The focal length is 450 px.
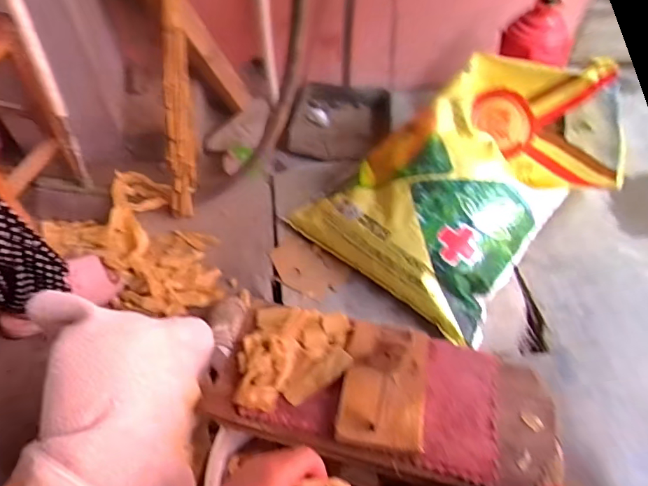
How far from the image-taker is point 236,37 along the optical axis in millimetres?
1161

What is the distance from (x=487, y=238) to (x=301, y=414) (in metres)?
0.515

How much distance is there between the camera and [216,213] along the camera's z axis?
1.091 m

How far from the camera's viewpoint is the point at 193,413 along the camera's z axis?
0.520 metres

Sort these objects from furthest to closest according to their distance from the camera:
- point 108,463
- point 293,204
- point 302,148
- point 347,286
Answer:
point 302,148 > point 293,204 > point 347,286 > point 108,463

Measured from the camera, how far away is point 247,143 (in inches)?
45.36

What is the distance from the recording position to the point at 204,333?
0.557 metres

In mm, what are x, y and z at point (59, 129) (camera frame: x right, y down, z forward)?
(-549, -236, 930)

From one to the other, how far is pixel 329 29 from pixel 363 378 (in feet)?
2.955

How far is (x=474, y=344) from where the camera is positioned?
0.879 meters

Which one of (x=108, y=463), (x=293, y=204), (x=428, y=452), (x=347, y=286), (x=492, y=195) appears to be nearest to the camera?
(x=108, y=463)

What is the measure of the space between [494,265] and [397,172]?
0.262 metres

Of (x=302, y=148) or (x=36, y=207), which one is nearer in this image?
(x=36, y=207)

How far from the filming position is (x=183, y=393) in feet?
1.634

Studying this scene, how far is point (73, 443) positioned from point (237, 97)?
100.5 cm

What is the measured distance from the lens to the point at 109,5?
3.540ft

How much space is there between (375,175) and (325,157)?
254mm

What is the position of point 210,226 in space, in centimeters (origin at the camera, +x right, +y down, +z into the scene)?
(-27.5, -4.0, 108.4)

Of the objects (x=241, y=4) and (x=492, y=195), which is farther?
(x=241, y=4)

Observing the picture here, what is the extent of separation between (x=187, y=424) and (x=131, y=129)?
0.829 metres

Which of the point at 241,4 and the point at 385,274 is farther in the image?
the point at 241,4

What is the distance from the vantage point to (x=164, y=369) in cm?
45.9

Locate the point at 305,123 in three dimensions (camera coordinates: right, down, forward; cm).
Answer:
(-4.8, -30.9, 116.1)
